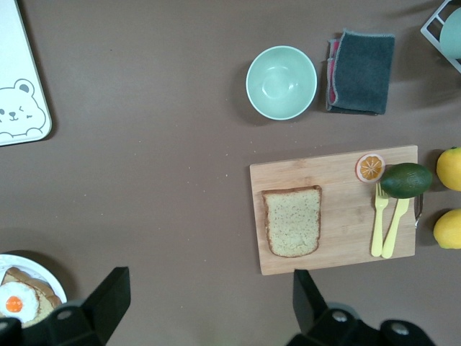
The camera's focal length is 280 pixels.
1. Check whether the width of the round dried orange slice is under 0.084m. Reply YES or NO.
YES
2. Give an estimate of the distance between the round dried orange slice at pixel <370, 166> and the white plate at pixel <37, 272>. (Unit: m) Just the number.
0.691
